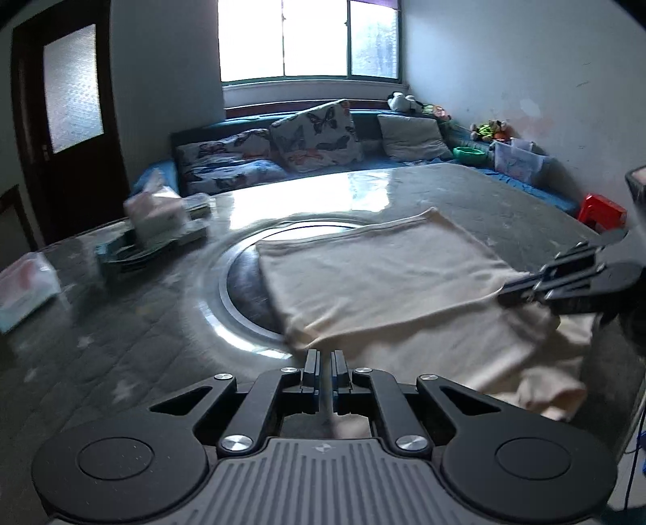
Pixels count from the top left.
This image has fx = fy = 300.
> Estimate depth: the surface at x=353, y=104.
roughly 95.9 in
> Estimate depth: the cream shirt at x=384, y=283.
roughly 12.6 in
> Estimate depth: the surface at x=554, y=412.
roughly 6.3 in
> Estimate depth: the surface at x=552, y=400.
roughly 6.6 in
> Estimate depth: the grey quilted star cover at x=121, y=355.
roughly 9.2 in
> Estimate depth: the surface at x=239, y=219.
roughly 18.6 in
